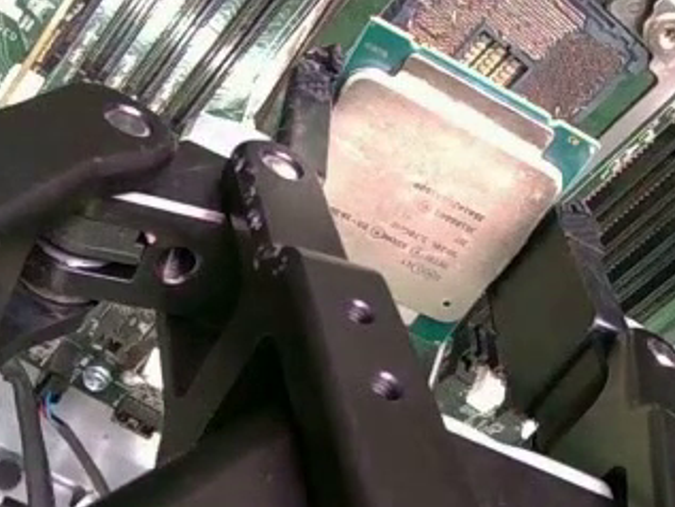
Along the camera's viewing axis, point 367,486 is 0.067 m out.
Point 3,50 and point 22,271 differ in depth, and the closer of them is point 22,271.
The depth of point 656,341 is 0.123 m.
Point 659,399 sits 0.108 m from the camera.
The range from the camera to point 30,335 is 0.100 m.
